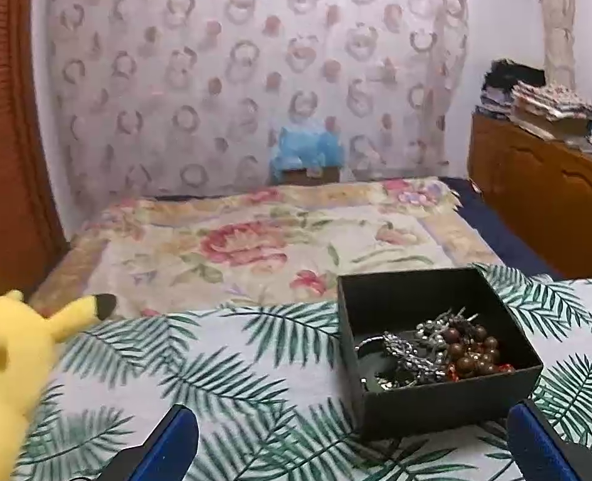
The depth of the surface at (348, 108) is 2.0 m.
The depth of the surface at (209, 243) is 1.2 m.
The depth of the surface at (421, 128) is 2.1 m.
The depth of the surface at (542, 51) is 1.8 m.
